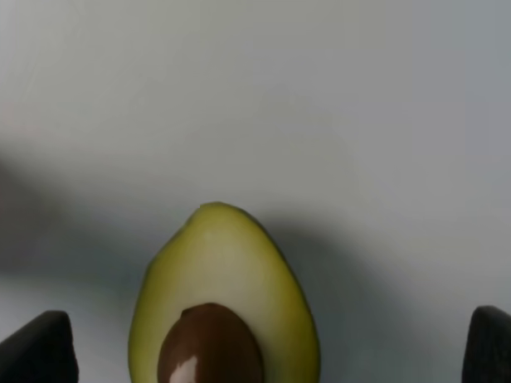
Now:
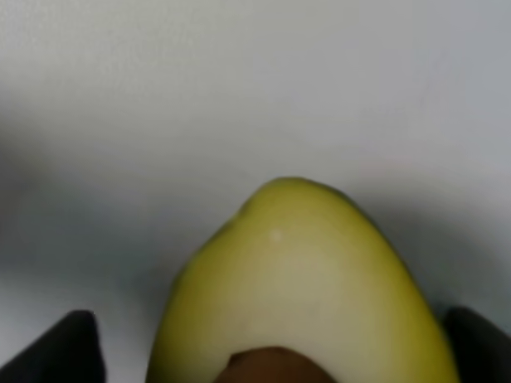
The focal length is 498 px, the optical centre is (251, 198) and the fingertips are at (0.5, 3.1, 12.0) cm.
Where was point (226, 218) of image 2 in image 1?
[179, 227]
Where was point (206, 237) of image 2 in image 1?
[167, 239]
